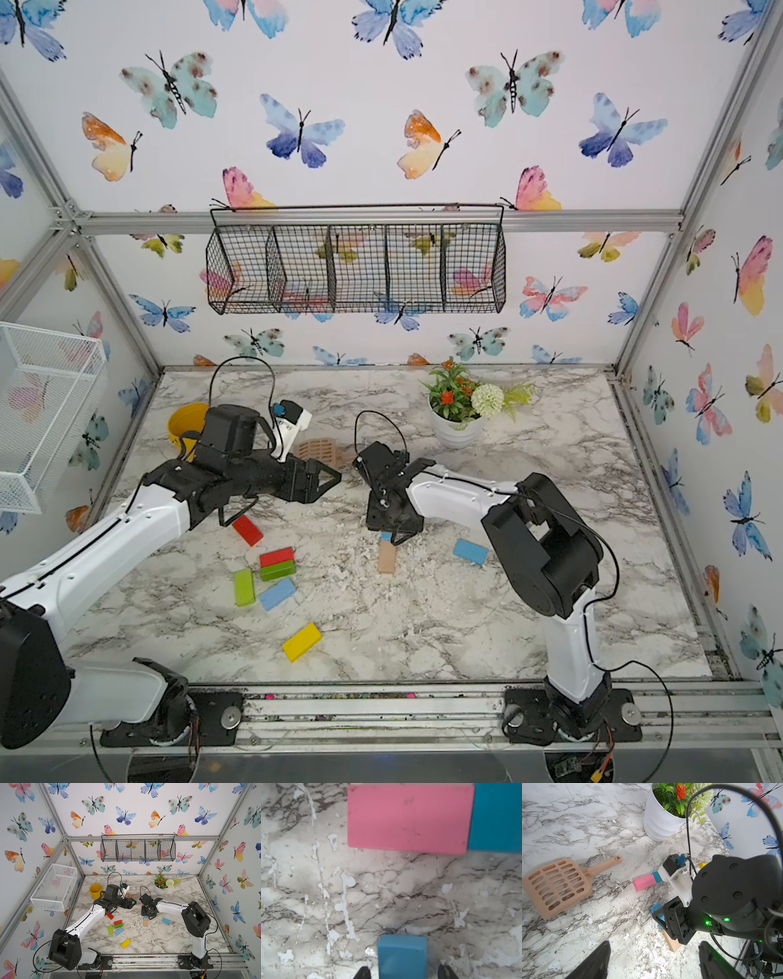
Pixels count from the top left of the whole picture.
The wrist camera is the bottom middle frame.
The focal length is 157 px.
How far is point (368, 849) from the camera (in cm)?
9.7
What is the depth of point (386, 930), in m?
0.10
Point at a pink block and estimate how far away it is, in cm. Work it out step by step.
Location: (409, 819)
Opposite edges: (347, 819), (470, 819)
Size in the image = 470 - 347 = 123 px
Actual size ≈ 6.0 cm
Distance = focal length · actual size / size in the image = 157 · 6.0 / 123 = 7.7 cm
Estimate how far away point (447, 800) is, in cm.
7.1
